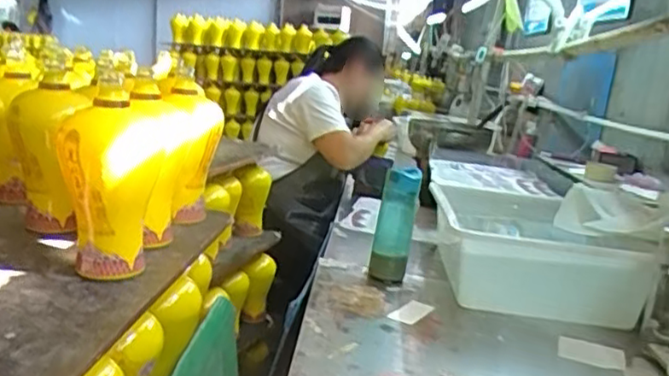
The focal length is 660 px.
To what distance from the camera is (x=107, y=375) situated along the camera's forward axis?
614 millimetres

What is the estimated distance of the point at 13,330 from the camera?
21.40 inches

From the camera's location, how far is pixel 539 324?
1.151 m

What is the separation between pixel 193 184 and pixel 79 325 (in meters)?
0.324

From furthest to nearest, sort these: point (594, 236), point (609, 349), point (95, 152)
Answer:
1. point (594, 236)
2. point (609, 349)
3. point (95, 152)

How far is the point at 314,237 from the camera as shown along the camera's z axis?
175.3cm

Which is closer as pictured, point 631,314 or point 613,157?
point 631,314

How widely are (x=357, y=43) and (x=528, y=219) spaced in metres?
0.634

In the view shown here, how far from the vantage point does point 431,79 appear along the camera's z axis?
2891 millimetres

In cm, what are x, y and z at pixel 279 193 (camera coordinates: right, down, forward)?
(-14.7, 1.5, 176.4)

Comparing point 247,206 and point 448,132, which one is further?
point 448,132

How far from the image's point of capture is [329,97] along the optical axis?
1583 mm

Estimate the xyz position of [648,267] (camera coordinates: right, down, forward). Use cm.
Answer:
(49.9, 12.6, 105.3)

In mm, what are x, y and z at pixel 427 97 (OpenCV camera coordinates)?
(408, -397, 2916)

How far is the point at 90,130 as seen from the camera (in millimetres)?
616

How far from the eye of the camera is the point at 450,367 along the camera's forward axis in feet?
3.015

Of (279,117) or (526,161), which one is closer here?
(279,117)

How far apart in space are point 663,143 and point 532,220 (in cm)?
44.5

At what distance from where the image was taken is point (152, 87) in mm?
722

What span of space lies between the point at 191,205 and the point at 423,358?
38.7 cm

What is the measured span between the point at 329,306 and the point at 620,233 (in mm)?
520

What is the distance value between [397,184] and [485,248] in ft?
0.615

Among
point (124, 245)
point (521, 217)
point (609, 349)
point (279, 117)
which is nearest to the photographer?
point (124, 245)
